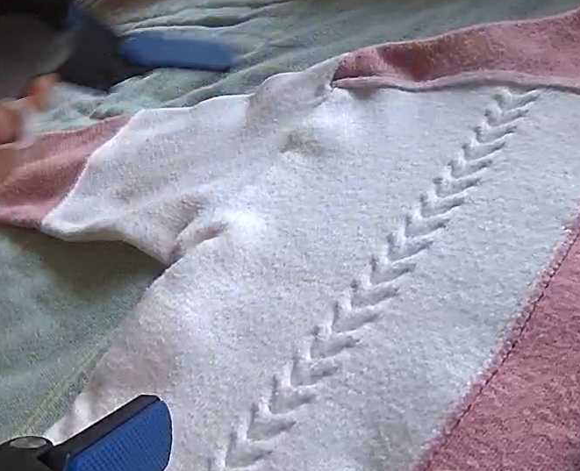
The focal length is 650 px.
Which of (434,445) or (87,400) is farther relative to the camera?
(87,400)

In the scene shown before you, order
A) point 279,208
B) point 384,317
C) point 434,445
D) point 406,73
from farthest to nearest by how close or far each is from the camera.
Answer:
point 406,73 > point 279,208 > point 384,317 > point 434,445

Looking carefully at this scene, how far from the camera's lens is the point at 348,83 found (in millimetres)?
335

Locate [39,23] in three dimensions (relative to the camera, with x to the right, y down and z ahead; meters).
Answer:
(-0.100, -0.082, 0.232)

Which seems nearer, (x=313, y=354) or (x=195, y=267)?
(x=313, y=354)

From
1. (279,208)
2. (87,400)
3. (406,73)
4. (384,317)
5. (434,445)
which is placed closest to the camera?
(434,445)

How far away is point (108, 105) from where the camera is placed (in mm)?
537

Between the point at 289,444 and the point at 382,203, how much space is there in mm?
106

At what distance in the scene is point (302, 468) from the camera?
0.177 meters

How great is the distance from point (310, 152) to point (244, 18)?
28.1cm

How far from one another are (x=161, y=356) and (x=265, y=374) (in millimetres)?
52

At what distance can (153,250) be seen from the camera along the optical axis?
12.24 inches

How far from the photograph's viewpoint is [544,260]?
18.7 centimetres

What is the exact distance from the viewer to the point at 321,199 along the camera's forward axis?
0.906 feet

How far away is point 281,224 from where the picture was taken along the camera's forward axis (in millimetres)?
273

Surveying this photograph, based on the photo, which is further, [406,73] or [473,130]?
[406,73]

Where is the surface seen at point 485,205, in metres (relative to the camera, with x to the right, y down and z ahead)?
(0.067, -0.011, 0.218)

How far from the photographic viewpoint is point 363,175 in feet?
0.894

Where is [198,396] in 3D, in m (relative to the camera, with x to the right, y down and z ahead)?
(-0.033, 0.056, 0.223)

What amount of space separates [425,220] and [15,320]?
0.794ft

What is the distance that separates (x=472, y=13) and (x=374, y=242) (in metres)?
0.194

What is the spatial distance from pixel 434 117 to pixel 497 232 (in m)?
0.090

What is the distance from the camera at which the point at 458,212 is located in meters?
0.223
